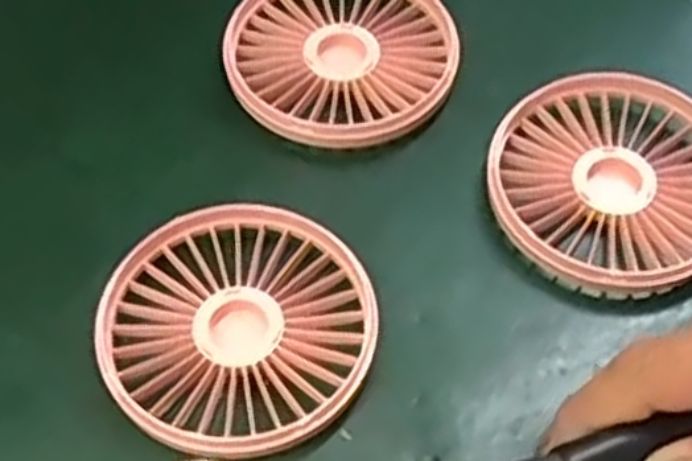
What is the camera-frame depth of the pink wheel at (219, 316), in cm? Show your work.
Edges: (93, 334), (379, 334)
Physical span across the line of sight ~ 9.4 cm
Apparent span = 379 - 93 = 286 px
Focal length ~ 1010 px
Distance from the camera = focal length * physical span / apparent span = 1010 * 9.4 / 286 = 33.2 cm
